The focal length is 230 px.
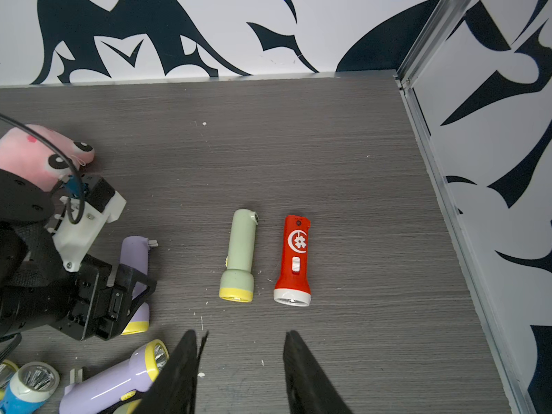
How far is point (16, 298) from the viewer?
0.15 m

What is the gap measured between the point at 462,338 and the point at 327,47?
0.52 m

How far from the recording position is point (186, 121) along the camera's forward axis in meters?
0.44

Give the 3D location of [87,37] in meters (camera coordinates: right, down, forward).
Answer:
(-0.357, -0.301, 0.397)

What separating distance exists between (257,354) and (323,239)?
0.18 m

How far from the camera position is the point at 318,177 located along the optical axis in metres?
0.41

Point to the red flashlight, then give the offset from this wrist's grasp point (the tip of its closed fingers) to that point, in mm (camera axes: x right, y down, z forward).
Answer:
(292, 260), offset (32, 15, 219)

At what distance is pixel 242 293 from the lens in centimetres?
29.0

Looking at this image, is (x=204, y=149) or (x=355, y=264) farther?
(x=204, y=149)

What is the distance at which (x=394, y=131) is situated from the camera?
472mm

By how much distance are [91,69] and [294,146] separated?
0.46m

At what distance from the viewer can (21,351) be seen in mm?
270

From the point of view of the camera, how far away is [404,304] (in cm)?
34.8

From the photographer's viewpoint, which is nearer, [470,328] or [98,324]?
[98,324]

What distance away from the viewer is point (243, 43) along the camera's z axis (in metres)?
0.46

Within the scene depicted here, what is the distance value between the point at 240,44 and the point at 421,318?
536mm

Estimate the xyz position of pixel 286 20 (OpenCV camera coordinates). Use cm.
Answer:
(1.7, -32.7, 44.4)

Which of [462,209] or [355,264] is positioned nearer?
[355,264]
